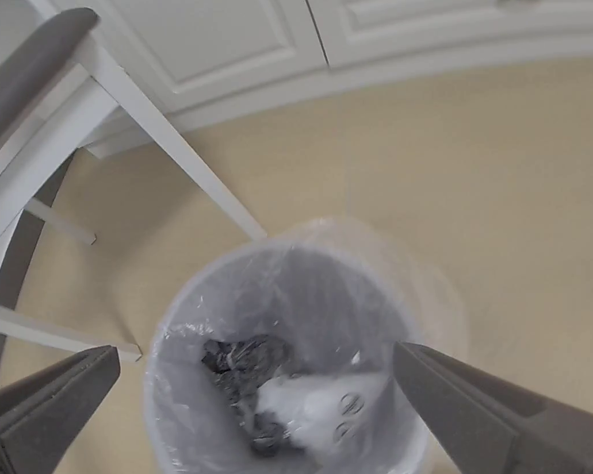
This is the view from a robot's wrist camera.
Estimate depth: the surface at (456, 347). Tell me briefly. The distance from the camera to the surface at (456, 347) is 38.4 cm.
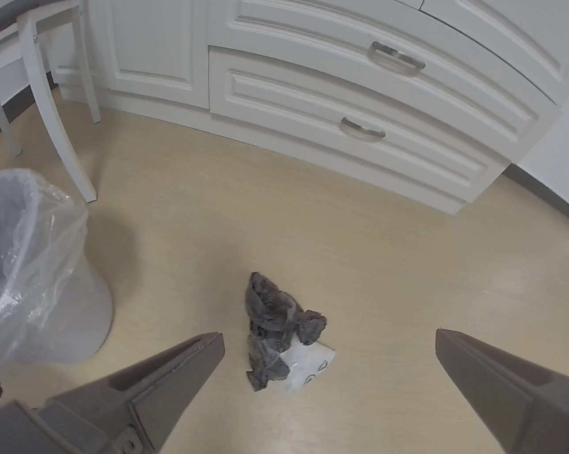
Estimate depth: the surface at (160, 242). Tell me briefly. The distance from the camera to the surface at (160, 242) is 44.4 cm.
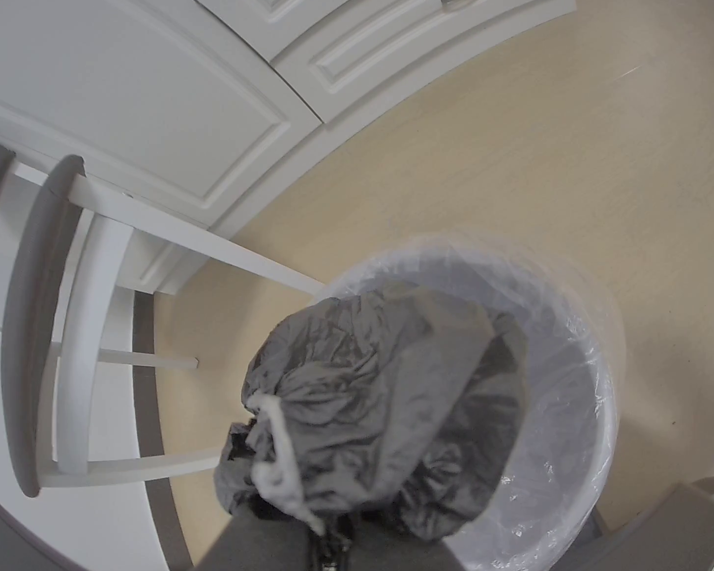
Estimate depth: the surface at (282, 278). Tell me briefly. The distance from the camera to the surface at (282, 278) is 35.9 cm.
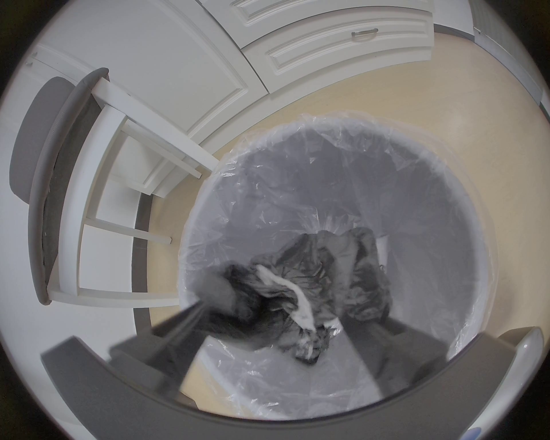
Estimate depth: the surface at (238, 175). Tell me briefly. The distance from the camera to the surface at (238, 175) is 12.8 cm.
